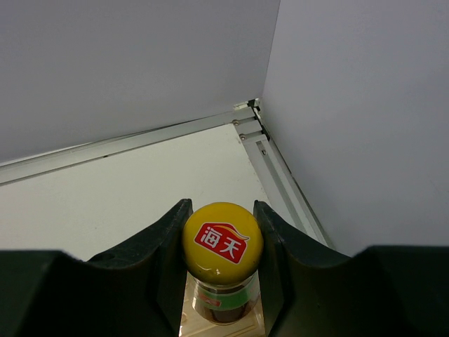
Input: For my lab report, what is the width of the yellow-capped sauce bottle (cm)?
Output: 2.7
